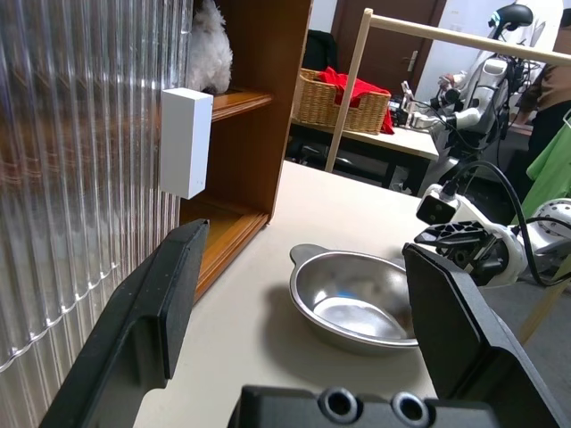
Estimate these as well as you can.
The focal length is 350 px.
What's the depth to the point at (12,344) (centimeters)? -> About 14.1 cm
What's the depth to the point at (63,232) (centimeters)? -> About 15.0 cm
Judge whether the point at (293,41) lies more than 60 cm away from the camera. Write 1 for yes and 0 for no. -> 0
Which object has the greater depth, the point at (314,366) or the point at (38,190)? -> The point at (314,366)
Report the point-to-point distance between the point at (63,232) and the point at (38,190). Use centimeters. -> About 2.5 cm
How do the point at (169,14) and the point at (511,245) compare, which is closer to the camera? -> The point at (169,14)
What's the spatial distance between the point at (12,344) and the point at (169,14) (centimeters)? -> About 16.6 cm
